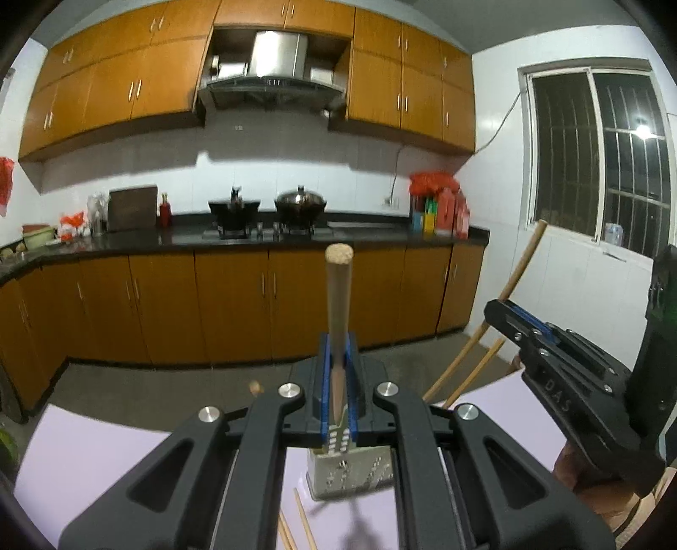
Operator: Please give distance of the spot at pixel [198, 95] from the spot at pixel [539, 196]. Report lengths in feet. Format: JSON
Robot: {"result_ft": 7.6}
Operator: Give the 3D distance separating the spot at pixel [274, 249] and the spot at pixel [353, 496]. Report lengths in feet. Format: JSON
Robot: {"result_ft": 3.8}
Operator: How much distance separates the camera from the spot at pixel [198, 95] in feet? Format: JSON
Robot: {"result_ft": 3.5}
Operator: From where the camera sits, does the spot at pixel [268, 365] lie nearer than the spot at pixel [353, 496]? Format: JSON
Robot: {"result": false}
